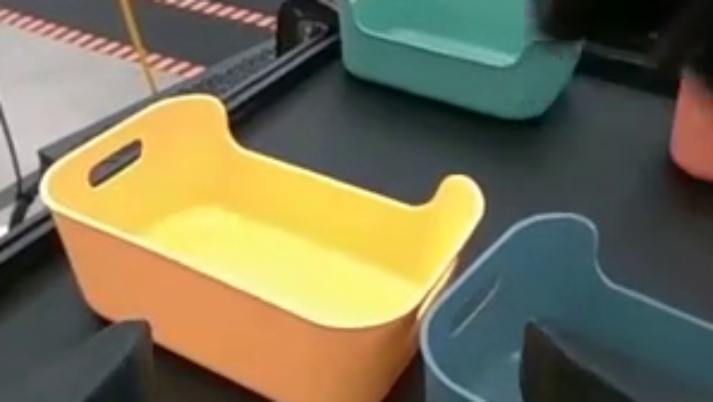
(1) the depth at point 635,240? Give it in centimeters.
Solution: 52.4 cm from the camera.
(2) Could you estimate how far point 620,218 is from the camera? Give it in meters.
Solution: About 0.542 m from the camera.
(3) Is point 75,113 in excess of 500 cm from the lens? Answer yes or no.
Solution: no
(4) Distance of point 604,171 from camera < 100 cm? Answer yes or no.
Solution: yes
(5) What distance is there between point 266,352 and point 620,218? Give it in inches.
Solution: Looks like 11.8 in.
